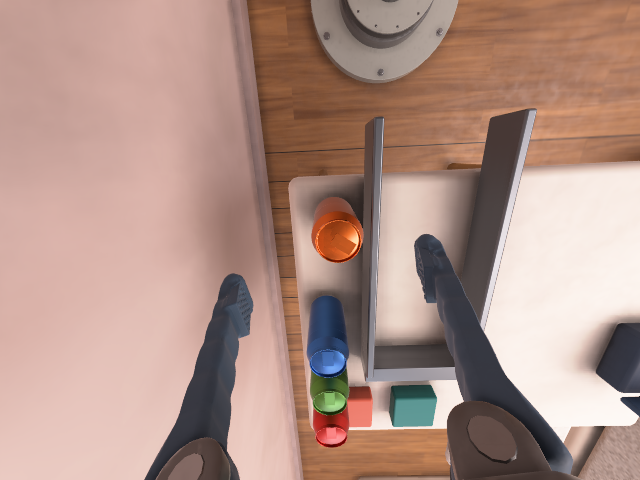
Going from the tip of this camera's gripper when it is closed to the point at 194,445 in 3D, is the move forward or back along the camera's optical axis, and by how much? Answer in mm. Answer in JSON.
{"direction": "back", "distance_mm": 108}

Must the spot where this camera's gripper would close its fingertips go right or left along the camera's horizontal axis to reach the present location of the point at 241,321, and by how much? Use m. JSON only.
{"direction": "left", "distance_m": 0.056}

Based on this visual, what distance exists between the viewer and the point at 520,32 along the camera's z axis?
0.906 metres

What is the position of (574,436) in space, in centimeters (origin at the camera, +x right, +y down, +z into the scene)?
(146.2, 112.9, 133.1)

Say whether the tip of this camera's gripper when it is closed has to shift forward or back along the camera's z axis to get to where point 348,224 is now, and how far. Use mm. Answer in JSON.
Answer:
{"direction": "forward", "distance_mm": 55}

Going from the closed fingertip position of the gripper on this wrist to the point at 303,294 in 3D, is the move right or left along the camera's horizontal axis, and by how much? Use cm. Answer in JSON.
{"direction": "left", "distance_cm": 3.5}

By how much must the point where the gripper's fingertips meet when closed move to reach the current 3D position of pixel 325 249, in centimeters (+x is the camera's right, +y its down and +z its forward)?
(-0.1, -1.5, 6.4)

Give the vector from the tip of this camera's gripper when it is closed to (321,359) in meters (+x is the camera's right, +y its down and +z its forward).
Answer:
(-0.005, 0.124, 0.114)

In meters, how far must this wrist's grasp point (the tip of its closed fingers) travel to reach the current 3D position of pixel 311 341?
0.163

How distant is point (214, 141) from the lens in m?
0.652

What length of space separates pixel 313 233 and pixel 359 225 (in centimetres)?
4.8

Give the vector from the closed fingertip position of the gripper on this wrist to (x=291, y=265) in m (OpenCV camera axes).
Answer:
(-0.162, 0.114, 1.087)

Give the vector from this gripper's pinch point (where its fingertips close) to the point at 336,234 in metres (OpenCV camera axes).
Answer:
(0.009, -0.030, 0.057)

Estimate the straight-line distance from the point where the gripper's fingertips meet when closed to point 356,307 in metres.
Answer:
0.250

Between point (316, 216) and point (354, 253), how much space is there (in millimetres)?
64

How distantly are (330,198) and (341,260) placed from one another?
107 millimetres

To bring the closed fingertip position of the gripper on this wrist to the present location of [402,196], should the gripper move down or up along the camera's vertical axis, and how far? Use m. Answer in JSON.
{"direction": "up", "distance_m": 0.088}

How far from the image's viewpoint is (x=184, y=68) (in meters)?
0.521

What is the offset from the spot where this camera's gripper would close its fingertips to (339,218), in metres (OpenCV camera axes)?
(0.012, -0.046, 0.054)

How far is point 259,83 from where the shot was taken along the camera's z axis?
976 millimetres
